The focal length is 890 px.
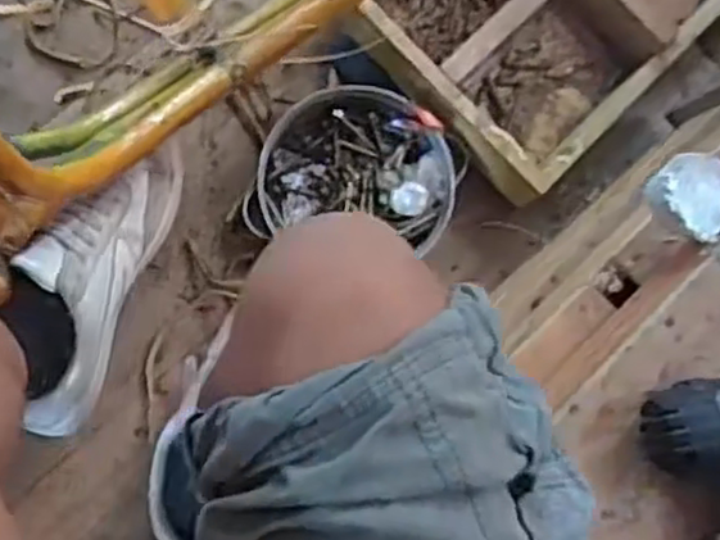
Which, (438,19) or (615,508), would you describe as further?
(438,19)

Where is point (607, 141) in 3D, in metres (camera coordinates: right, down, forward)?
(0.237, -0.125, 0.896)

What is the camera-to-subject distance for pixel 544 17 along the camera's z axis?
0.869 meters

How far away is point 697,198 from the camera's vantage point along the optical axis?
606mm

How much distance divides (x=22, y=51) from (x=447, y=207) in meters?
0.413

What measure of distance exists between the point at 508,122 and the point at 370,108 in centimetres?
13.1

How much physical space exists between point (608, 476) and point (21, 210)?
41.7 cm

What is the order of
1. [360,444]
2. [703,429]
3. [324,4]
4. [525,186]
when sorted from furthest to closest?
[525,186]
[324,4]
[703,429]
[360,444]

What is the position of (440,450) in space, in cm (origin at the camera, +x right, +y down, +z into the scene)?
(3.1, 7.2, 36.1)

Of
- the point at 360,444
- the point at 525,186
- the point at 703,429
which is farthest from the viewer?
the point at 525,186

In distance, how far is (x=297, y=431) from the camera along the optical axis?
36.5 cm

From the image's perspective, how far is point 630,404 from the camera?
0.552m

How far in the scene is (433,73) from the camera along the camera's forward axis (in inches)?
30.99

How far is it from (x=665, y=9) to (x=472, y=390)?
631 mm

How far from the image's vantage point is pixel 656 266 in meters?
0.636

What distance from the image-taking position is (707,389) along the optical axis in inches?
20.55

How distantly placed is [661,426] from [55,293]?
0.392m

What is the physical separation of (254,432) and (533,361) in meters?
0.299

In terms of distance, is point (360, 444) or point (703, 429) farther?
point (703, 429)

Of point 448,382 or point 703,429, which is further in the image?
point 703,429

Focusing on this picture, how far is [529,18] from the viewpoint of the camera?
868 mm

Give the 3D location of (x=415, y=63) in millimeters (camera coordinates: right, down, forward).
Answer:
(47, -181, 788)

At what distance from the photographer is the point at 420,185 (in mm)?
797
